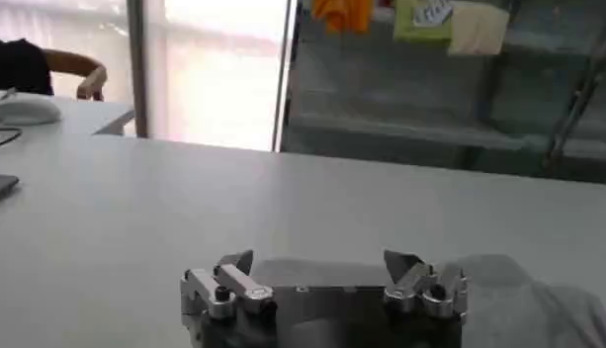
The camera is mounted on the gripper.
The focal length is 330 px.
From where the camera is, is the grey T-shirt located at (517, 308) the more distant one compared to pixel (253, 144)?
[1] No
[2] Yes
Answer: 1
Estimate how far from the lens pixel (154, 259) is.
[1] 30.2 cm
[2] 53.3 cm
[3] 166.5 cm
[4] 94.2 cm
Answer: 1
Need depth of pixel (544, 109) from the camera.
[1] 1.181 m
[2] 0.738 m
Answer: 1
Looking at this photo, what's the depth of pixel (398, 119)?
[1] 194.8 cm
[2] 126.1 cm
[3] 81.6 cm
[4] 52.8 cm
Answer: 2
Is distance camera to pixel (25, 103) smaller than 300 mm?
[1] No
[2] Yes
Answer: 1
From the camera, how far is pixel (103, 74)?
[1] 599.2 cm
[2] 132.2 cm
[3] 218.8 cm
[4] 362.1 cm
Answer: 2
